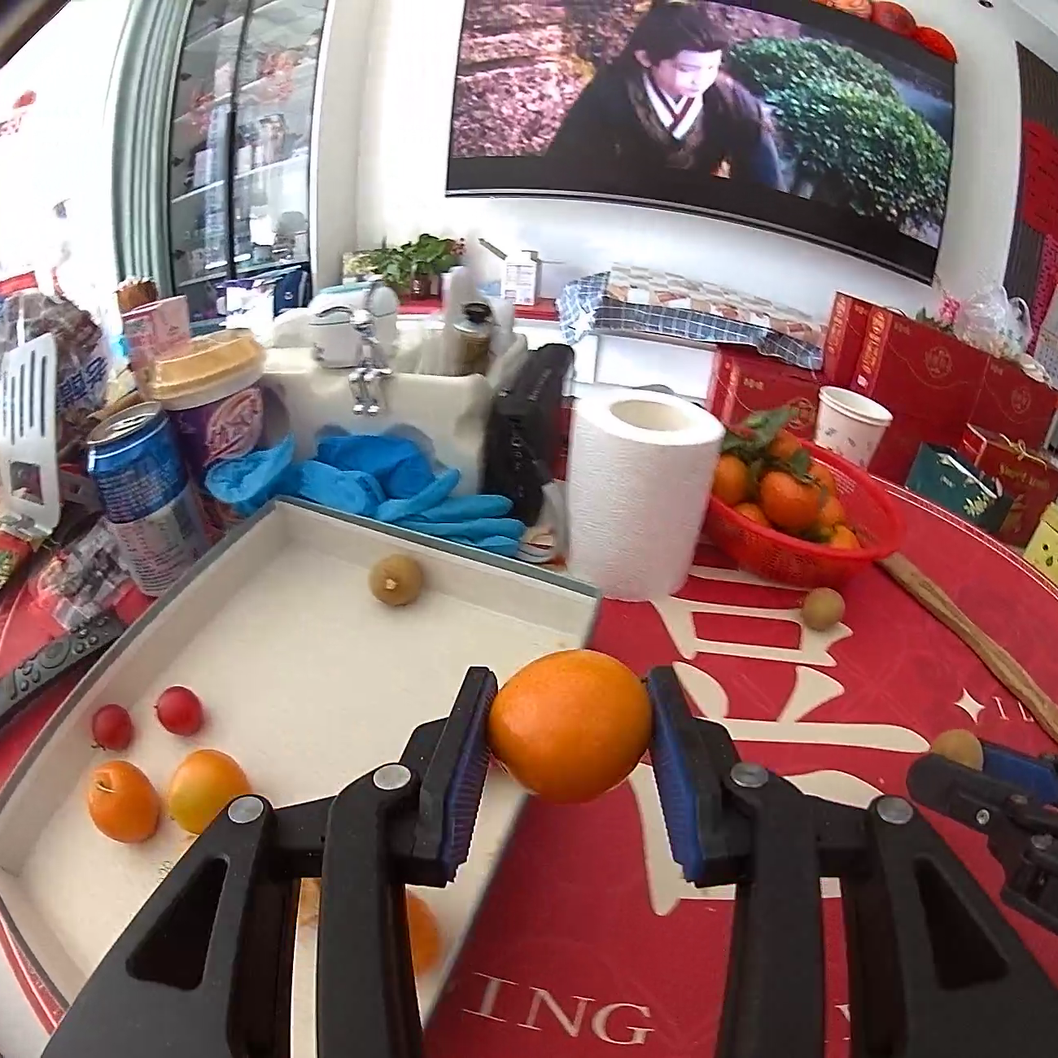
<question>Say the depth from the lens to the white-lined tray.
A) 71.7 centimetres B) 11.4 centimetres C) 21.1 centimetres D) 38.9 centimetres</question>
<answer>C</answer>
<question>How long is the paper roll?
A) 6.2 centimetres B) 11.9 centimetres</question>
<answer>B</answer>
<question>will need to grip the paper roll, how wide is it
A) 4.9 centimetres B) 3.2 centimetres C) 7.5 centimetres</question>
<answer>C</answer>
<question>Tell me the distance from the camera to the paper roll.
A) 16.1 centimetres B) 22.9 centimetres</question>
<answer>B</answer>
